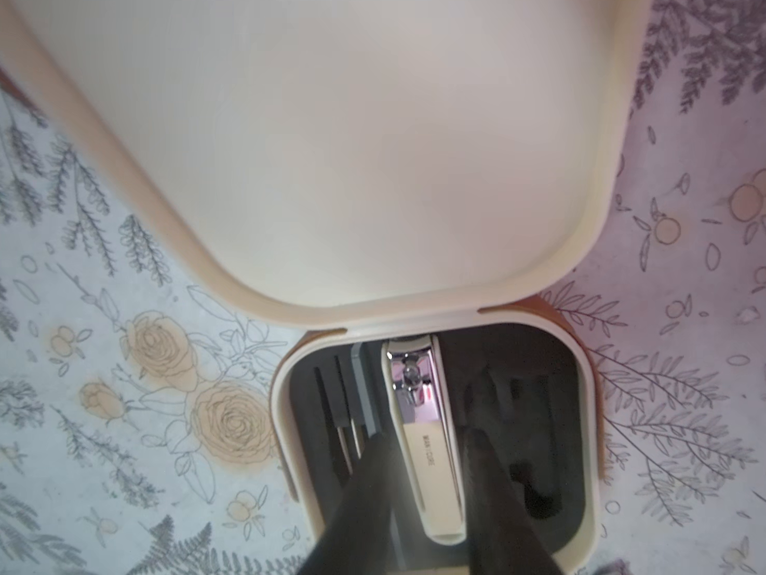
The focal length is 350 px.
Along the gripper's pointing direction, the silvery nail clipper seen at (421, 426) lies ahead of the fingertips by 0.8 inches.
